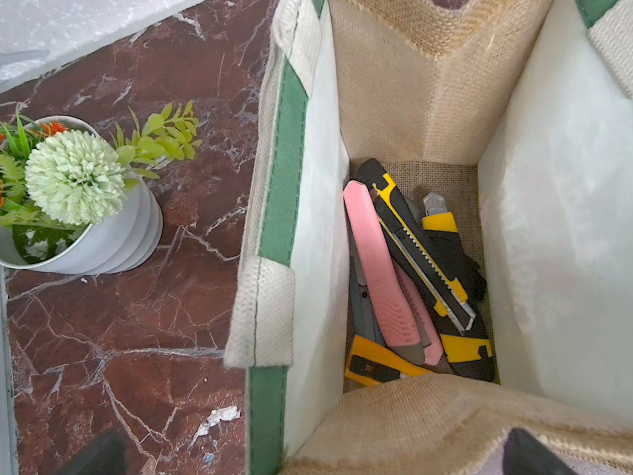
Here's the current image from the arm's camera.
<question>How far to go forward till I'm level with the marble at column 115, row 342 (inches)?</question>
<answer>9.6 inches.</answer>
<question>Measured only along the gripper's pointing direction, how far away from the fingertips is the potted plant (inches)?</question>
<answer>7.1 inches.</answer>
<question>The marble at column 115, row 342 is on the left or the right of the end effector?</question>
<answer>Left.</answer>
<question>Is the potted plant leftward or rightward of the gripper?</question>
<answer>Left.</answer>
